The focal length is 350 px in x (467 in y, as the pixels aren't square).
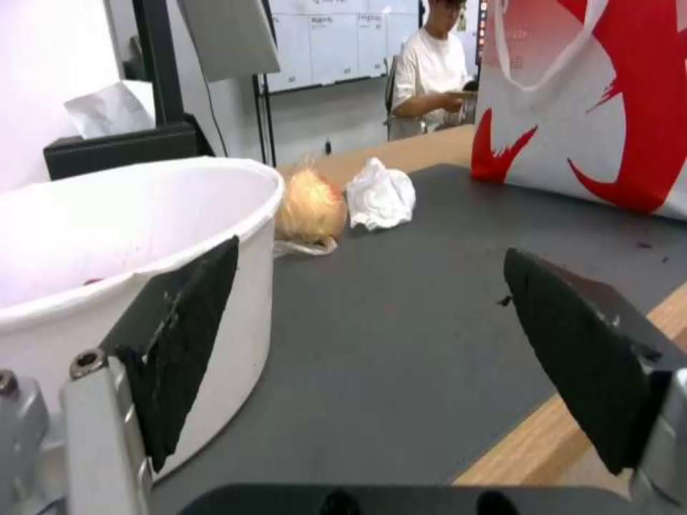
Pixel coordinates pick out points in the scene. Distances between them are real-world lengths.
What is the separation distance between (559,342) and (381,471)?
107 millimetres

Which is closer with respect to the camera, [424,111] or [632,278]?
[632,278]

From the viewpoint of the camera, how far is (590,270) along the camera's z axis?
0.312 m

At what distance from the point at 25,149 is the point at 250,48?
1.281 meters

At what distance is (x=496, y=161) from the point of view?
0.511m

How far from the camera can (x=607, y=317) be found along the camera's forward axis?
0.083m

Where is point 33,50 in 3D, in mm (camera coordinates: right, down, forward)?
(-484, -245, 539)

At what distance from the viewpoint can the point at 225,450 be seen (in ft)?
0.620

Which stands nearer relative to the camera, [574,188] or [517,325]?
[517,325]

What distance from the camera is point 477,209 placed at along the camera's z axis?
45.0cm

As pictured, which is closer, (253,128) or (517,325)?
(517,325)

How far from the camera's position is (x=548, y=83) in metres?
0.405

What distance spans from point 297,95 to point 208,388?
2.941 m

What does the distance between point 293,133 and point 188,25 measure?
1.318 m

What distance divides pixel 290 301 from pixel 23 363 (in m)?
0.196

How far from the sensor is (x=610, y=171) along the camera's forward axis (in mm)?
390

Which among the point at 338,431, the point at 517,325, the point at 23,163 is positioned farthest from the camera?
the point at 23,163

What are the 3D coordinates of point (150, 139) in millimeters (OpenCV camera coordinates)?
(-299, -139, 537)

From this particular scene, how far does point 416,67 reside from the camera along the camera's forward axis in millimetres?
2141

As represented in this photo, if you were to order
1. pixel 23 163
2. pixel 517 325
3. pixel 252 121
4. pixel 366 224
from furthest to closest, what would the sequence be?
pixel 252 121
pixel 23 163
pixel 366 224
pixel 517 325

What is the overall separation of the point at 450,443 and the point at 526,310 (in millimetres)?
94

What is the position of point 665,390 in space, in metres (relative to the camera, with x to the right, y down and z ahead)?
(0.067, 0.021, 0.071)

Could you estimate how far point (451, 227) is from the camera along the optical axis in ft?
1.342
